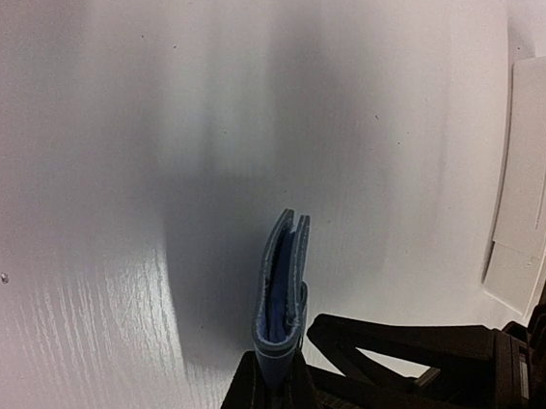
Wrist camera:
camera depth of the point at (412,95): 186 millimeters
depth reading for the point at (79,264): 118 millimeters
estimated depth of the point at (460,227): 247 millimeters
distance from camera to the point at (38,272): 109 millimeters
